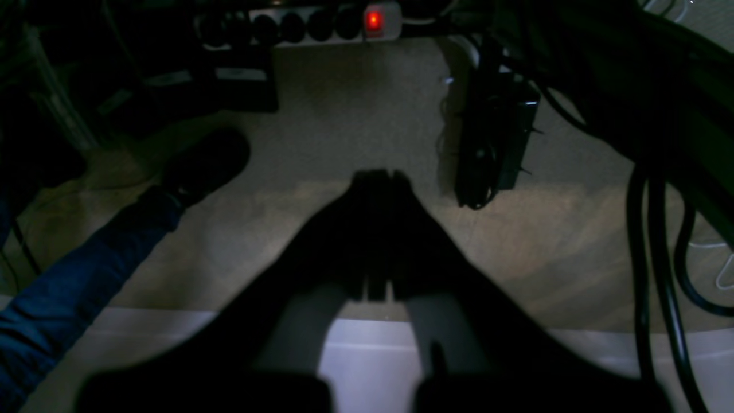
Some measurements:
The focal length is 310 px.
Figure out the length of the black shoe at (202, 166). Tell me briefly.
19.3 centimeters end to end.
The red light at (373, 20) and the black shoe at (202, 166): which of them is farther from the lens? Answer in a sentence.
It would be the black shoe.
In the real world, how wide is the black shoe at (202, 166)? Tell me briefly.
Something like 10.2 centimeters.
